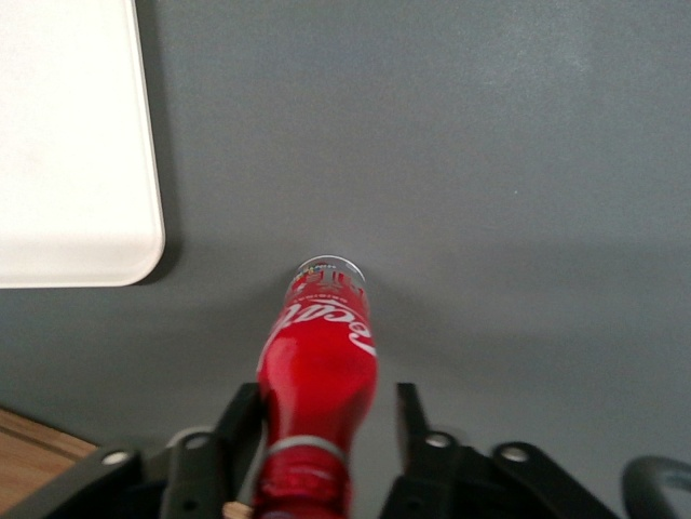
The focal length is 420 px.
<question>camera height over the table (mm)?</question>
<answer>265</answer>
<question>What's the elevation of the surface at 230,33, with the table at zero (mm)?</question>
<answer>0</answer>
